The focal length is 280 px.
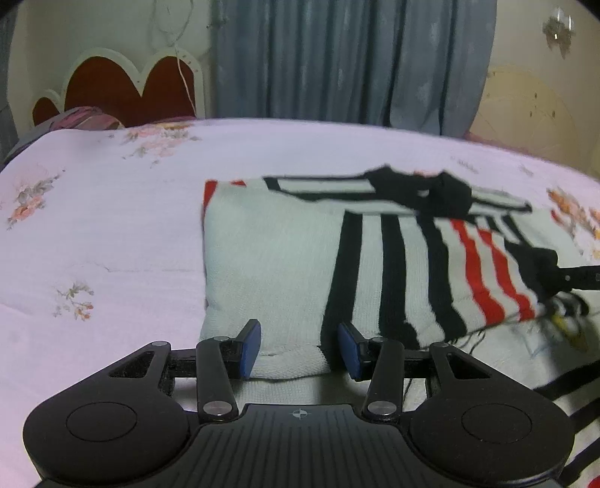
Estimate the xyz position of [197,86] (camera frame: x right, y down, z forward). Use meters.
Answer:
(-0.558, -0.940, 1.248)

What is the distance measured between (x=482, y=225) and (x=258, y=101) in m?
1.371

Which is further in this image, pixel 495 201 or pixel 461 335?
pixel 495 201

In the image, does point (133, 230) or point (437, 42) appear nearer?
point (133, 230)

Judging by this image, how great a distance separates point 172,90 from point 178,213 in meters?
1.447

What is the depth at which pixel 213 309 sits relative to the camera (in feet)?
0.555

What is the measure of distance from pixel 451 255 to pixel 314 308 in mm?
134

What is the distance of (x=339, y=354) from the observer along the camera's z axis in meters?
0.156

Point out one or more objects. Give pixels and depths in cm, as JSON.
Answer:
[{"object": "bed", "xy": [105, 233], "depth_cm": 23.3}, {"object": "striped sweater", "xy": [285, 263], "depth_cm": 19.9}]

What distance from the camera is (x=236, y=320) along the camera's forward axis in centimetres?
16.2

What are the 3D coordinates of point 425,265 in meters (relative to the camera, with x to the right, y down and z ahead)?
(0.101, 0.005, 0.211)

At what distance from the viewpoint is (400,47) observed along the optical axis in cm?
107.6

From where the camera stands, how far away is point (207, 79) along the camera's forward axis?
1.233 meters

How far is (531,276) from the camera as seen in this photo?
0.211 meters

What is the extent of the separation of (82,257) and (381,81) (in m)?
1.516

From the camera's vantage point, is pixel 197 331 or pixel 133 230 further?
pixel 133 230

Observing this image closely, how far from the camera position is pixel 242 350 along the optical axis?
0.342ft

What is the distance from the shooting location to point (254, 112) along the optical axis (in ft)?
4.420
